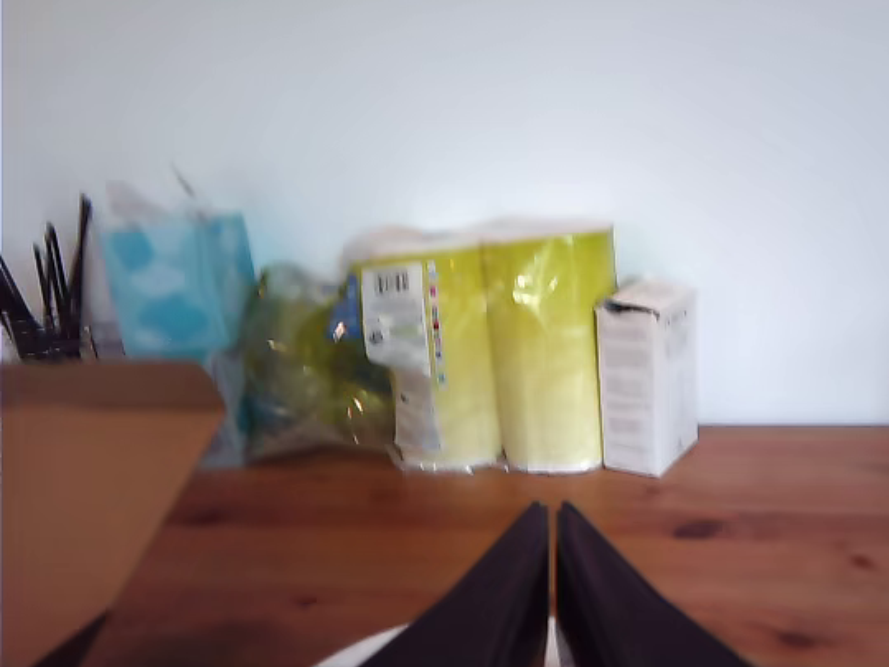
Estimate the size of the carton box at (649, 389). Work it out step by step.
True size ~ 17.2 cm
Opposite edges: (644, 281), (654, 474)
Size in the image = sqrt((654 - 644)**2 + (474 - 281)**2) = 193 px
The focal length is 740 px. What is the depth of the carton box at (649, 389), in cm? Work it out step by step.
Depth = focal length * true size / size in the image = 740 * 17.2 / 193 = 65.9 cm
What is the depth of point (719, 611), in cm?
44.9
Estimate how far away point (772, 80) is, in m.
0.642
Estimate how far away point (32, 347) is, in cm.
80.4
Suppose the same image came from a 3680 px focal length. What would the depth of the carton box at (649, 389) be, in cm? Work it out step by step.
Depth = focal length * true size / size in the image = 3680 * 17.2 / 193 = 328.0 cm
